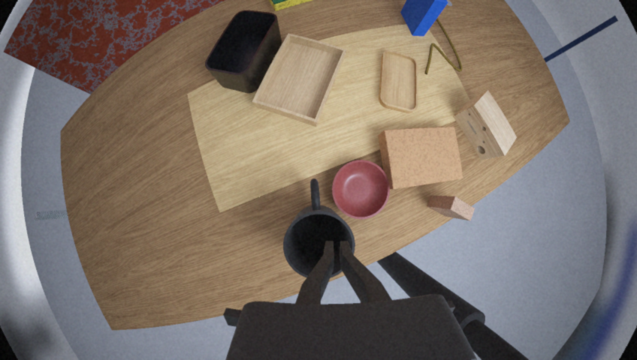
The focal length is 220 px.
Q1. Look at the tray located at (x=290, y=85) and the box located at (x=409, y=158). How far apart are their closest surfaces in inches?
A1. 3.7

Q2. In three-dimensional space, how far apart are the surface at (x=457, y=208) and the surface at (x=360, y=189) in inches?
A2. 5.9

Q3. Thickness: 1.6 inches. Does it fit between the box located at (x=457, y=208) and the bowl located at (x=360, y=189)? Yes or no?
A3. yes

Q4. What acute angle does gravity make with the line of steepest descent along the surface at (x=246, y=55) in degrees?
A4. 90

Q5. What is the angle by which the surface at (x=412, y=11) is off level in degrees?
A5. 90

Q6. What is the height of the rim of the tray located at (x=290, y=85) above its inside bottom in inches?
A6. 0.8

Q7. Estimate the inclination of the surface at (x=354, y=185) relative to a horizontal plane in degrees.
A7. 0

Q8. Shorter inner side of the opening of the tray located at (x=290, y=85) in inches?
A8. 3.8

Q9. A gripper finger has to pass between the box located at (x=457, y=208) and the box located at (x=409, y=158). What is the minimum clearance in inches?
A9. 0.8

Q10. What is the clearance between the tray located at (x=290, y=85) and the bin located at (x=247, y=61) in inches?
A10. 0.4

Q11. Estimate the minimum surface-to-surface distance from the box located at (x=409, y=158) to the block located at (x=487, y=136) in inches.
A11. 1.5

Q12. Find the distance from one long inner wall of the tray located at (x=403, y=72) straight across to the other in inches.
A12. 2.4

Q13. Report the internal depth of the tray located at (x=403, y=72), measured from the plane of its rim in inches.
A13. 0.3

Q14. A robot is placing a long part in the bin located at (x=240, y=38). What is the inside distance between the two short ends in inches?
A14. 4.8

